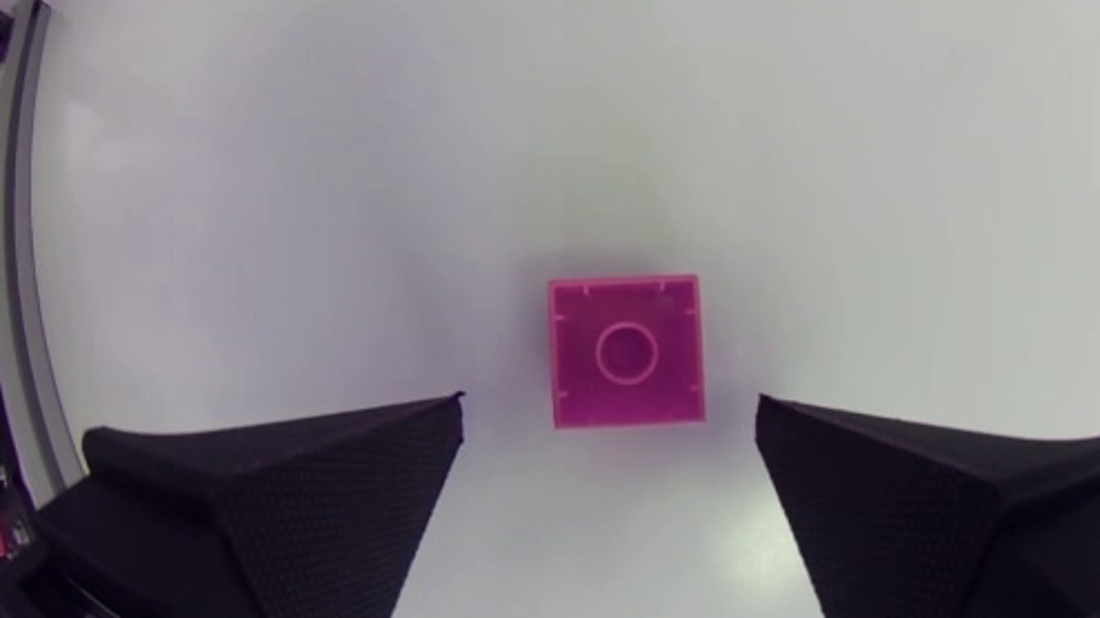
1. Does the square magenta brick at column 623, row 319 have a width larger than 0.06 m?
no
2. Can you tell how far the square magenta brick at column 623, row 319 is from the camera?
roughly 4.3 in
